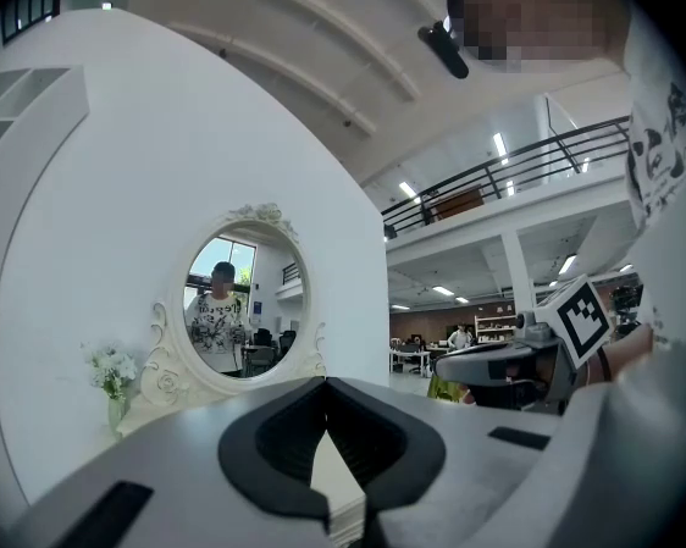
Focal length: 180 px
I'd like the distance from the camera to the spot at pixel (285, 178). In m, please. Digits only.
0.81
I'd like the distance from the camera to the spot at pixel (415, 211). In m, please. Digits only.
3.42
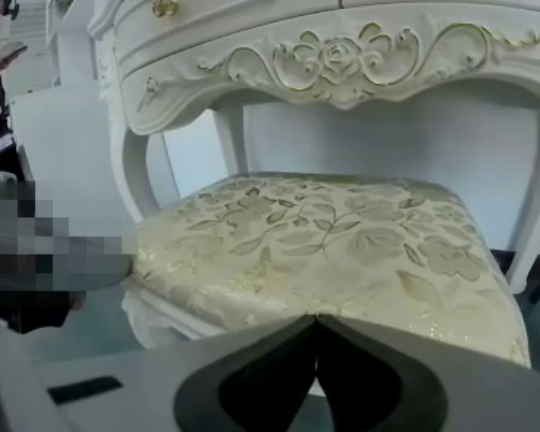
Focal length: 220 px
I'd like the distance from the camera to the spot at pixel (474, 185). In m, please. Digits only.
0.45
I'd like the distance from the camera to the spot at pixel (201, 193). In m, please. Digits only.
0.26
